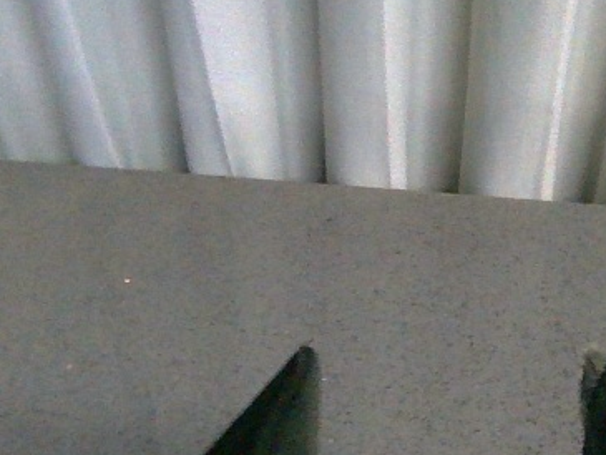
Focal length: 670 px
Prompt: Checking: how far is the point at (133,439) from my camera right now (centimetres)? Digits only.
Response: 39.9

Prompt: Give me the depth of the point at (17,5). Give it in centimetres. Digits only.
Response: 62.2

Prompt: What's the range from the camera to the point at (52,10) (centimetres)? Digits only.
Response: 59.1

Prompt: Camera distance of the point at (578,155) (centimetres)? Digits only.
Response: 59.4

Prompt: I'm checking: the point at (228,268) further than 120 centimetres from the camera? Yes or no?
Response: No.

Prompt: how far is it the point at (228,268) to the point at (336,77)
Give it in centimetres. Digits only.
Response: 19.1

